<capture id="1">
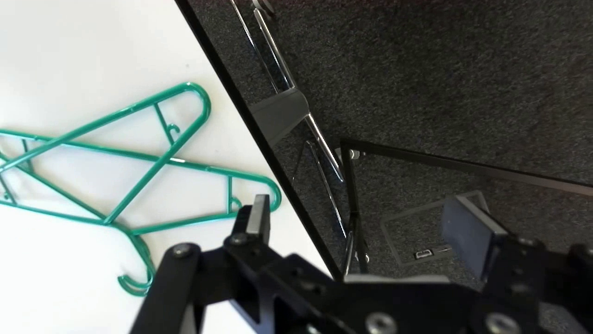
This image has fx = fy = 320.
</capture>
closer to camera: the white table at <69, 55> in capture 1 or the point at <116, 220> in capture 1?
white table at <69, 55> in capture 1
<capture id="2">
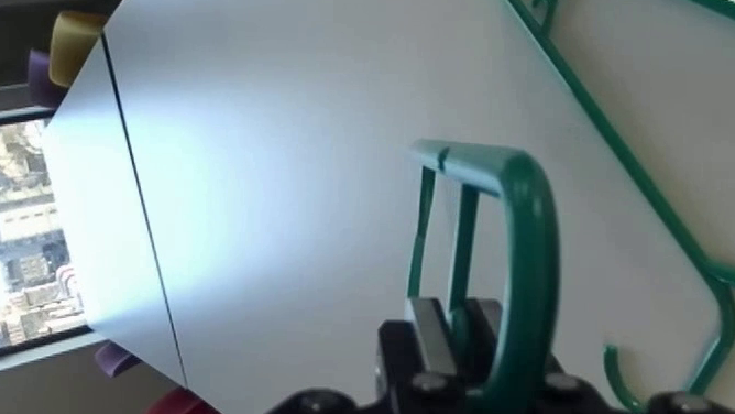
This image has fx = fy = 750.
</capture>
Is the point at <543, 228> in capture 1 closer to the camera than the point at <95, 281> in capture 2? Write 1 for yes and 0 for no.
1
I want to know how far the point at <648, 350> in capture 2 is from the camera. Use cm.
44.1
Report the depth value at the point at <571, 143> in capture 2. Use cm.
46.0
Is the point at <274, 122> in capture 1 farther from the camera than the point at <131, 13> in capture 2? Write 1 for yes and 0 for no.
0
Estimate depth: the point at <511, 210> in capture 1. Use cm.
107.5
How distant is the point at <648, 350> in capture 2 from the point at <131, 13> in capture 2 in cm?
105.0
